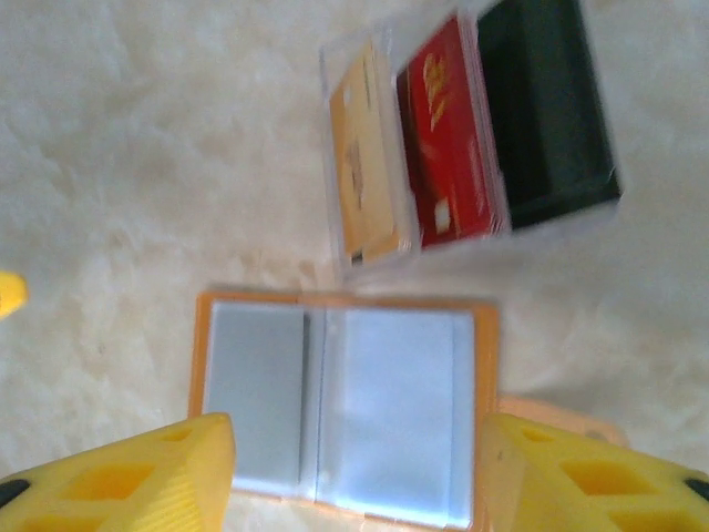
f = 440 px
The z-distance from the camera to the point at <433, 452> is 19.5 cm.
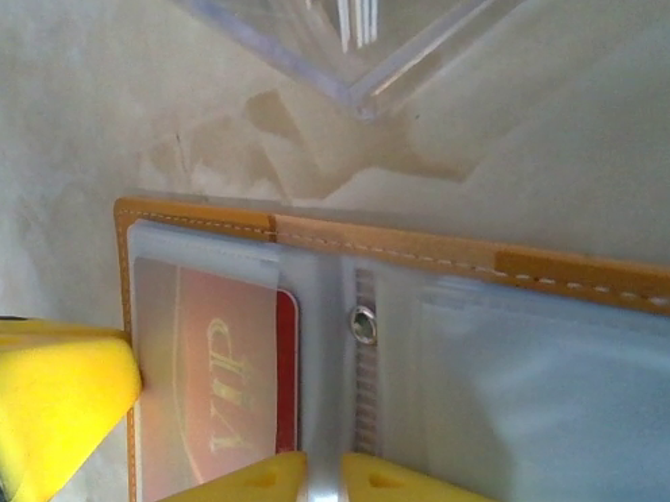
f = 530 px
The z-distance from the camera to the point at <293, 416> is 9.5 cm.
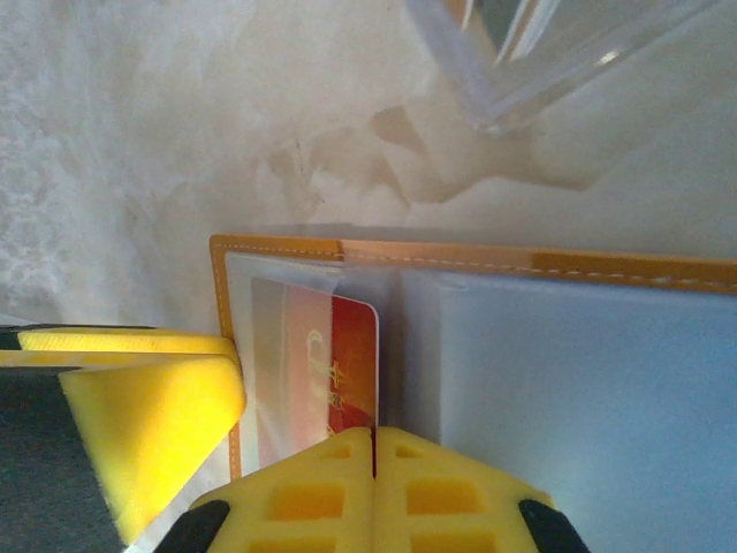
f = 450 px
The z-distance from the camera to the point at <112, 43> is 16.4 cm.
